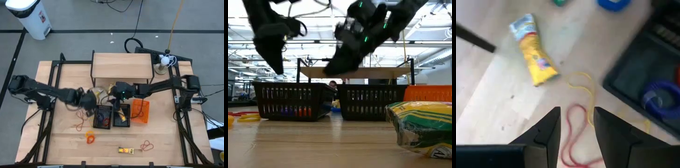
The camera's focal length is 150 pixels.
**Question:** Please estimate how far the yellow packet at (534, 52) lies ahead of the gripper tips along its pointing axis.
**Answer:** about 9 cm

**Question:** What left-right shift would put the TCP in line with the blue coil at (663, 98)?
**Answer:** right 12 cm

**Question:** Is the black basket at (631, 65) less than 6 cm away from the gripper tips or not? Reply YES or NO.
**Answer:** NO

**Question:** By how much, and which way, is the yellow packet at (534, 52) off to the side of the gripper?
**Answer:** left 4 cm

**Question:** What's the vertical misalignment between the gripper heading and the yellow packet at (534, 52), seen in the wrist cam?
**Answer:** up 3 cm

